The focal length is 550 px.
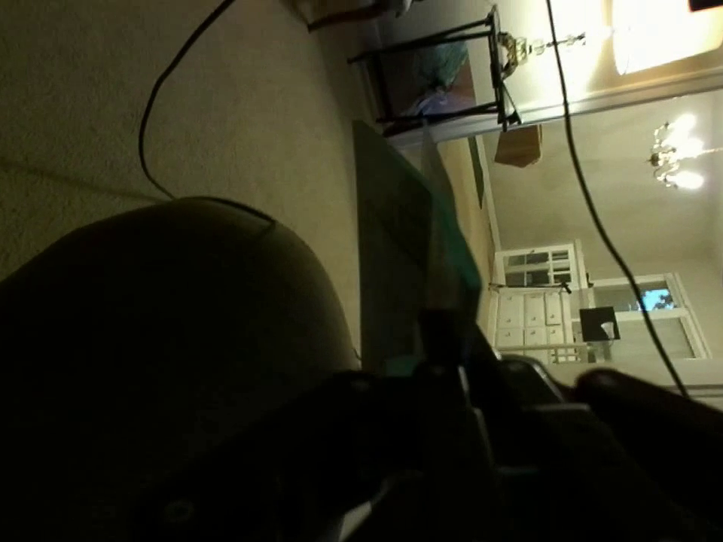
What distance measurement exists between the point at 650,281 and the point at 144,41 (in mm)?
5093

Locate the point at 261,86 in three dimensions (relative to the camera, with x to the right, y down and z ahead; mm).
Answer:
(-318, -586, 1756)

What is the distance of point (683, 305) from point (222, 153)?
4586 mm

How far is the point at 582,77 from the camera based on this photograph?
8.547 feet

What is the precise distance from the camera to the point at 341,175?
7.619 feet

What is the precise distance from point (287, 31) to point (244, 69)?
41.6 cm

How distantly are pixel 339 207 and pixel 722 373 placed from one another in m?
2.534

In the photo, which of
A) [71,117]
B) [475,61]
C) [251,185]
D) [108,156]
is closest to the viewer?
[71,117]

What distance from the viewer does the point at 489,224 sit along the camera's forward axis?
223.93 inches

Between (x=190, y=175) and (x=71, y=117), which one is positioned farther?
(x=190, y=175)

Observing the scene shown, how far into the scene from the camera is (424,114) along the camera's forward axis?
111.77 inches

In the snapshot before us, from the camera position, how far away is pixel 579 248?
5476 millimetres

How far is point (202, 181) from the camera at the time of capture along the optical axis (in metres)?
1.396

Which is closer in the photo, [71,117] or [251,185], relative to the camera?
[71,117]

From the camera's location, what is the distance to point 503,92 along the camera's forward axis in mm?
2485

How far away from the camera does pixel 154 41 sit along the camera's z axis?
128.2 centimetres

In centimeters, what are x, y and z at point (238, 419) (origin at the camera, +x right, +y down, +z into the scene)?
(-4.6, 5.6, 20.7)
